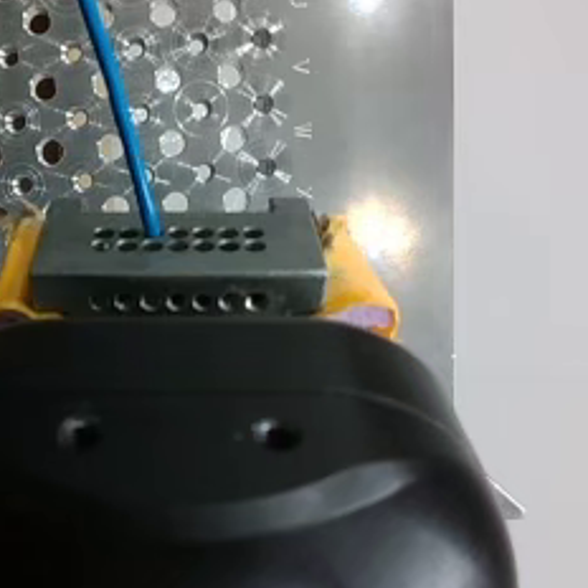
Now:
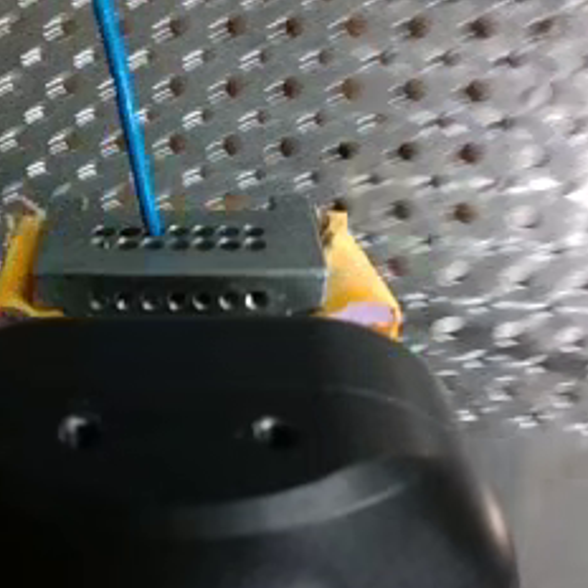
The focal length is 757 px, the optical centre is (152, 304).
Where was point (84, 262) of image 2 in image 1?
moved
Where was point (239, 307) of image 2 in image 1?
moved
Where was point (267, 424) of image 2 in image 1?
on the gripper
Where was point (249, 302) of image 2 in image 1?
moved
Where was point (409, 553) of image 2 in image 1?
on the gripper
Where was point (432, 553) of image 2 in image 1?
on the gripper
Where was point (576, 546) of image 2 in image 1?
out of view
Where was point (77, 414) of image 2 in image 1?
on the gripper
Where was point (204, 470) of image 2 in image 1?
on the gripper
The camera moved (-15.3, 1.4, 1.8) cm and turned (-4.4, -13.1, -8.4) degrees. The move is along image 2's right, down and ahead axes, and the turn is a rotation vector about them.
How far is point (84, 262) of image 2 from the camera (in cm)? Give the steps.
Match in image 1: it moved, so can't triangulate
Depth by eye ≈ 12.3 cm
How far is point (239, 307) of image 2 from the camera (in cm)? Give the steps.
Match in image 1: it moved, so can't triangulate
Depth by eye ≈ 12.3 cm
